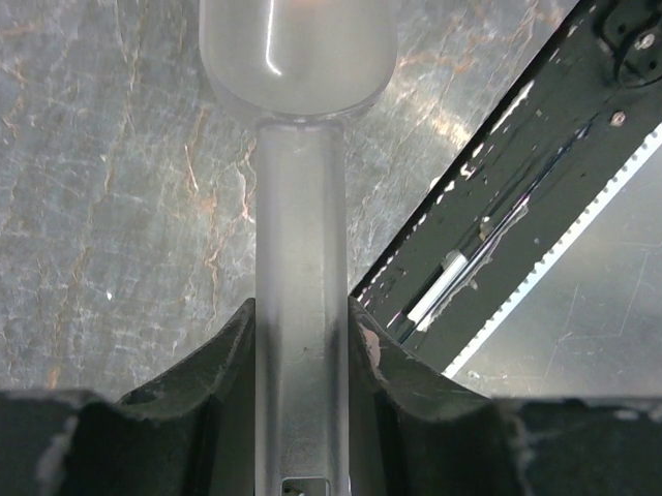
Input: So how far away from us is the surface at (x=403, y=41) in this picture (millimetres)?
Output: 311 mm
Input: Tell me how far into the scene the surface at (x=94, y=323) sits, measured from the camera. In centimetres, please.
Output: 34.0 cm
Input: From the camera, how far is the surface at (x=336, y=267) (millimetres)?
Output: 120 mm
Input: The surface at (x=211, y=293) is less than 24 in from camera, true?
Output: yes
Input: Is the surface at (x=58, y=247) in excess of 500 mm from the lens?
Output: no
